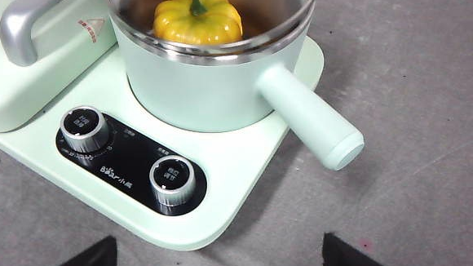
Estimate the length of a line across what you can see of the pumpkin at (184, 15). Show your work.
Real size ~ 7.4 cm
Edges: (154, 15), (239, 15)
Size in pixels = 239 - 154 = 85 px
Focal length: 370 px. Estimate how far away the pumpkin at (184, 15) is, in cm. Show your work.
Distance from the camera = focal length * real size / size in pixels = 370 * 7.4 / 85 = 32.2 cm
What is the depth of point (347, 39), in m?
0.461
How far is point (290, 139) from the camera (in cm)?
38.1
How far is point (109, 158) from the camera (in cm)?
29.5
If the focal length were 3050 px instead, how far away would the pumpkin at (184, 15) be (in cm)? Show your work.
Distance from the camera = focal length * real size / size in pixels = 3050 * 7.4 / 85 = 265.5 cm
